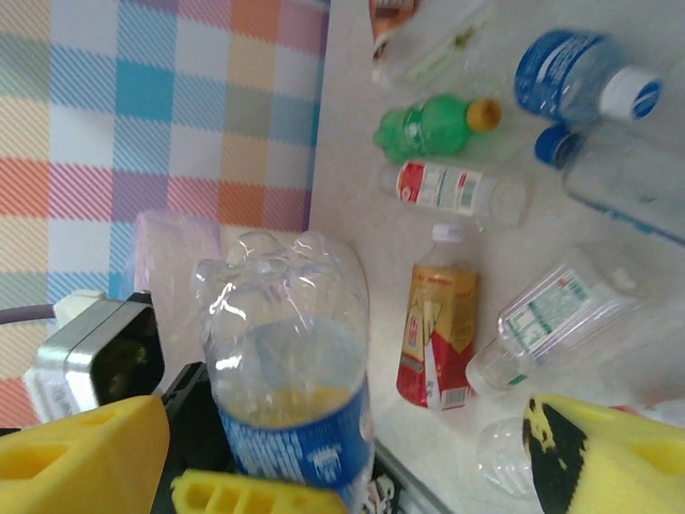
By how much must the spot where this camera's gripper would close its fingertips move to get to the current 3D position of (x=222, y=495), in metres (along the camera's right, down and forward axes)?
(-0.044, 0.052, 0.060)

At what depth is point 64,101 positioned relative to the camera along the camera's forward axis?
63.5 cm

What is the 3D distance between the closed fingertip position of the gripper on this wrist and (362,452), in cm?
7.7

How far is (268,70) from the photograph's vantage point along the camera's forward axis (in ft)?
2.555

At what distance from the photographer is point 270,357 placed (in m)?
0.136

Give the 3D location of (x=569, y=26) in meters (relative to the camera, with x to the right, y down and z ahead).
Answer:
(0.197, -0.197, 0.353)

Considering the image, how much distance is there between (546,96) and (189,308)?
0.389 metres

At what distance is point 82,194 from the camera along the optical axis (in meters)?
0.667

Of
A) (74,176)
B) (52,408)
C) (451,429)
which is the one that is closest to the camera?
(52,408)

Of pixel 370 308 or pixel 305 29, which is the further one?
pixel 305 29

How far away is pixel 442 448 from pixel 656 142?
362 mm

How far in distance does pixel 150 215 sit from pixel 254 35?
17.01 inches

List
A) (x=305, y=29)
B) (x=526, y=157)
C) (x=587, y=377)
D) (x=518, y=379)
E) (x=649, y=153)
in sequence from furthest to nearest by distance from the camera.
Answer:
1. (x=305, y=29)
2. (x=526, y=157)
3. (x=518, y=379)
4. (x=587, y=377)
5. (x=649, y=153)

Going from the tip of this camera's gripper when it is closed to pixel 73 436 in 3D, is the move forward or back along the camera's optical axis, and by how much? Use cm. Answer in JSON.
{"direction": "back", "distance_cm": 2.1}

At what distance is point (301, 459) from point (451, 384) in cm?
29.3

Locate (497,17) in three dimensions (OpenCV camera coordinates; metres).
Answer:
(0.149, -0.225, 0.390)

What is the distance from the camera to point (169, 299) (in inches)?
17.70

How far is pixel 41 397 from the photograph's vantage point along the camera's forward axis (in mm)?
159

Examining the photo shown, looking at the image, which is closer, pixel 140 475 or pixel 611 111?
pixel 140 475

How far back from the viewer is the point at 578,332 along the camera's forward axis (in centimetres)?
28.4

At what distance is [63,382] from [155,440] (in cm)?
9.1

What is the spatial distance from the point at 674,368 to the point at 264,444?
0.288 metres

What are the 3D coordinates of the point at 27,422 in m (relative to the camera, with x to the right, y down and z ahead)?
(-0.483, 0.255, 0.649)

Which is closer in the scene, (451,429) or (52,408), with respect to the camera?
(52,408)

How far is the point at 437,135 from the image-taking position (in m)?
0.423

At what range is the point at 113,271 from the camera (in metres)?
0.707

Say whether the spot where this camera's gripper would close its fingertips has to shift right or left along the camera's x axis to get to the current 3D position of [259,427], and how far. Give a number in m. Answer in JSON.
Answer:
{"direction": "left", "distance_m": 0.028}
